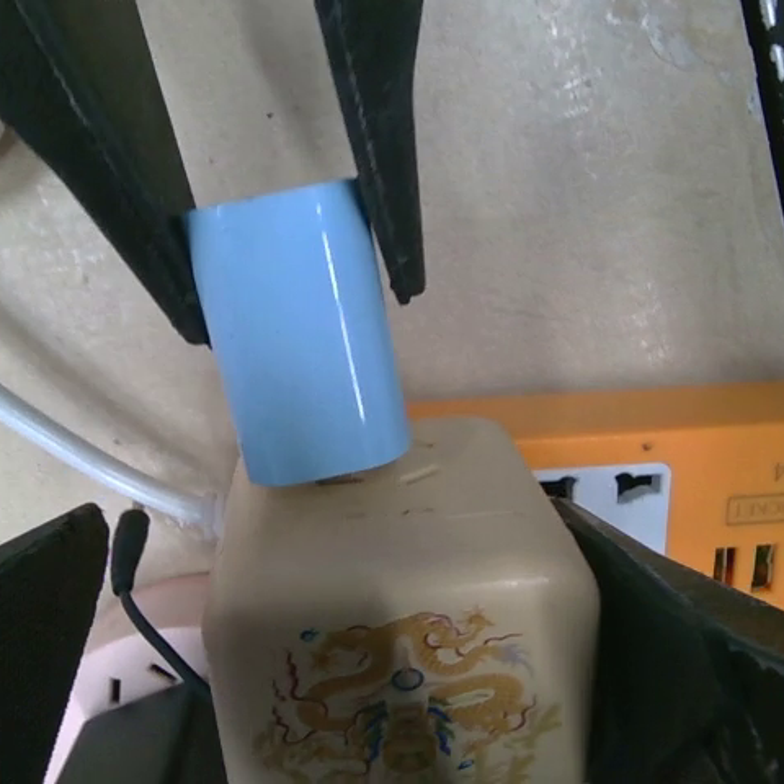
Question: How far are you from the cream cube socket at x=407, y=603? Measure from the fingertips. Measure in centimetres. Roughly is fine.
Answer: 6

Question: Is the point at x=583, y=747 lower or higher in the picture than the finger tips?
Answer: lower

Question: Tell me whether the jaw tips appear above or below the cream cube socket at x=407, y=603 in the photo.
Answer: above

